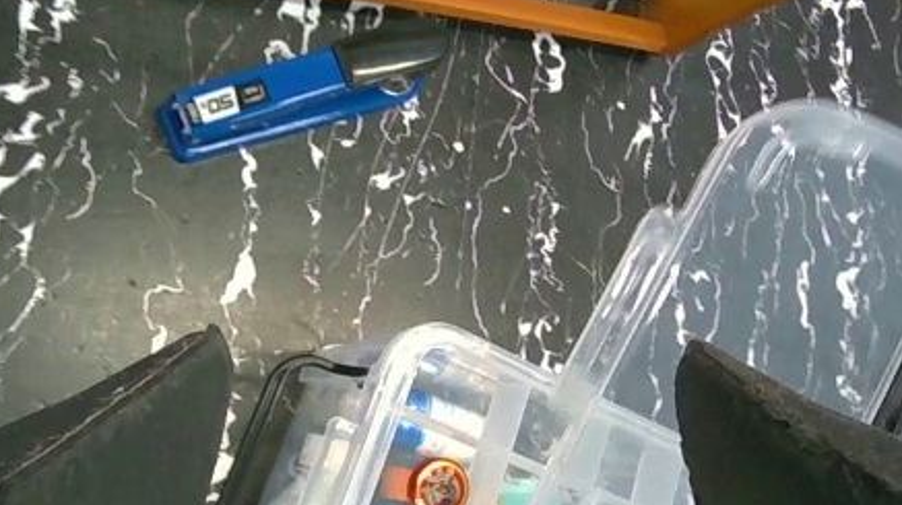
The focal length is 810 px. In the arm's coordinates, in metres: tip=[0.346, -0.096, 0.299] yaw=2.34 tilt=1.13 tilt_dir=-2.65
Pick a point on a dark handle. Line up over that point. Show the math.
Dark handle: at (259, 448)
Going straight down, the gripper lands at: (161, 380)
Offset right in the picture ≈ 0.049 m
Offset up in the picture ≈ -0.034 m
Picture right, in the arm's axes = (cos(yaw), sin(yaw)) = (cos(2.34), sin(2.34)) = (-0.696, 0.718)
Picture up, in the arm's axes = (-sin(yaw), cos(yaw)) = (-0.718, -0.696)
Move = offset right · picture right + offset up · picture up = 0.049 · (-0.696, 0.718) + (-0.034) · (-0.718, -0.696) = (-0.010, 0.059) m
New position = tip + move = (0.346, -0.096) + (-0.010, 0.059) = (0.336, -0.037) m
Length of the move = √((-0.010)² + 0.059²) = 0.060 m
Lined up before moving (within 0.02 m)? 0.060 ≥ 0.02, so no
